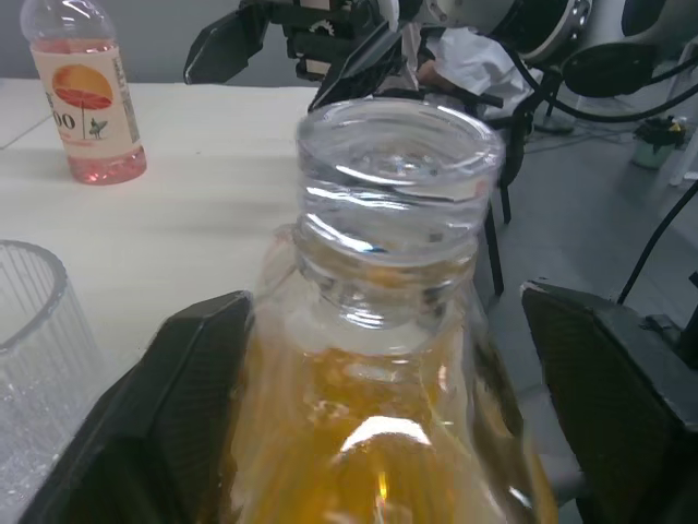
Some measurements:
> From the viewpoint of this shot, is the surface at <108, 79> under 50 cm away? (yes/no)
yes
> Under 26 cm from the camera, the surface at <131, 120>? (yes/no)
no
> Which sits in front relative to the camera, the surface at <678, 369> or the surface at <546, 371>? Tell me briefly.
The surface at <678, 369> is in front.
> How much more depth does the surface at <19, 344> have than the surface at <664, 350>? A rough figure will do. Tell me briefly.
Depth difference is 4 cm.
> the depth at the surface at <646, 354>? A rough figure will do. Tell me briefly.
The camera is 6 cm from the surface at <646, 354>.
